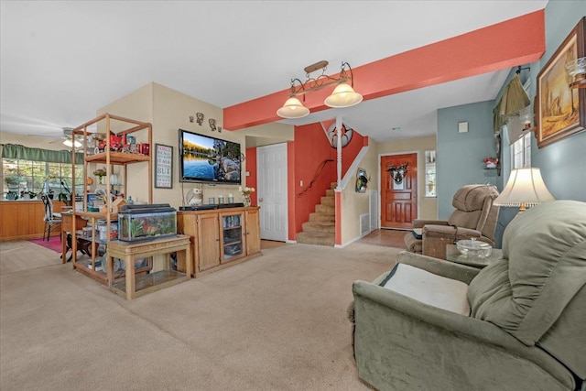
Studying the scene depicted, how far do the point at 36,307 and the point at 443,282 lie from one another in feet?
11.2

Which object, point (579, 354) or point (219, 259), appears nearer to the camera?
point (579, 354)

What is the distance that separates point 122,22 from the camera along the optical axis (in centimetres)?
215

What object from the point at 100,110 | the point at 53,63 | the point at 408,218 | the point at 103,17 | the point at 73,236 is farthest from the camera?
the point at 408,218

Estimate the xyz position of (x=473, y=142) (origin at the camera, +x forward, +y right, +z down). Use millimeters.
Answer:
(4195, 3038, -892)

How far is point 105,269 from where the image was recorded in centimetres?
314

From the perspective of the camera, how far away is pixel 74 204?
11.2 ft

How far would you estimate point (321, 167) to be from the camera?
20.8 ft

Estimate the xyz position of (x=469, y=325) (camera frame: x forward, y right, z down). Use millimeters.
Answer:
(938, 662, 489)

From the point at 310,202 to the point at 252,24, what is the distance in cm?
419

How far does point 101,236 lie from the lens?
9.93 ft

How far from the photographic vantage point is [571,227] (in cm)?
81

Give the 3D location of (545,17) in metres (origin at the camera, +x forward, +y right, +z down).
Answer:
(2.05, 2.08, -1.46)

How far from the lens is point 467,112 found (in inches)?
167

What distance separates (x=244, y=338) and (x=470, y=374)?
1366 mm

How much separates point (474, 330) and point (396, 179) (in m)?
6.61

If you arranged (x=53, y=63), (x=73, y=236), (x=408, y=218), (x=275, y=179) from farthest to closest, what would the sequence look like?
(x=408, y=218) > (x=275, y=179) > (x=73, y=236) > (x=53, y=63)

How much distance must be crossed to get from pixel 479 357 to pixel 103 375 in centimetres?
190

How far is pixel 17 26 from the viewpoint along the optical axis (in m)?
2.20

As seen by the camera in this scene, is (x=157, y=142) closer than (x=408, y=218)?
Yes

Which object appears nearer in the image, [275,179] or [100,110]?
[100,110]

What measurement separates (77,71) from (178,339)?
131 inches

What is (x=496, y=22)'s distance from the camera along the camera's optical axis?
2.21 meters
